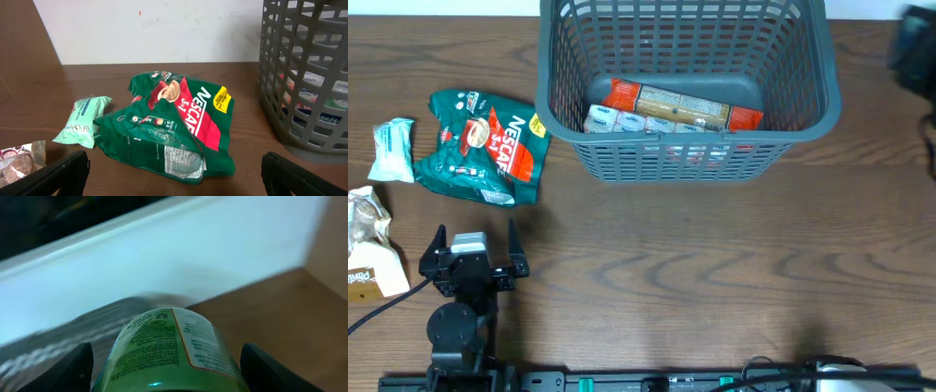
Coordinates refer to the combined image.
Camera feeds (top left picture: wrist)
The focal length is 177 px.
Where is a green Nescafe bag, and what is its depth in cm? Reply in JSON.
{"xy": [174, 128], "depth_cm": 23.9}
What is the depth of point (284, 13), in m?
0.23
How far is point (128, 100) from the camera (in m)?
0.45
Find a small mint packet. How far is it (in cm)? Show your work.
Pixel: (82, 120)
Opposite edges: (73, 144), (91, 97)
Size in the image = √((91 - 73)² + (144 - 97)²) = 50 px
Actual size ≈ 10.0 cm
Distance from the camera = focal length · actual size / size in the image = 177 · 10.0 / 50 = 35.4 cm
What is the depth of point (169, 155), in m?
0.23
